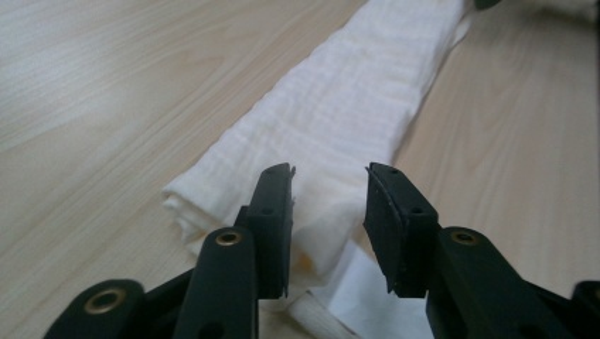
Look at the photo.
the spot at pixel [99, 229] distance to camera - 13 centimetres
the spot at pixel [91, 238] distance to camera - 13 centimetres
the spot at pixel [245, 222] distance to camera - 7 centimetres
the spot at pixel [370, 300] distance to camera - 13 centimetres
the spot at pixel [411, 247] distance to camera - 7 centimetres
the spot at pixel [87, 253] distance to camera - 12 centimetres
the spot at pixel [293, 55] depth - 21 centimetres
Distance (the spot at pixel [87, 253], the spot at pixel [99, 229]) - 1 centimetre
